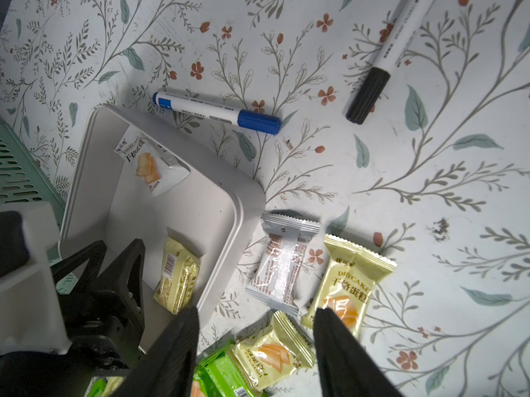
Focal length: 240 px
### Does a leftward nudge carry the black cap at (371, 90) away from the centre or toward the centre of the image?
Toward the centre

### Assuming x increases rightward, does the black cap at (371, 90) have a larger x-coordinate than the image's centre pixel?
Yes

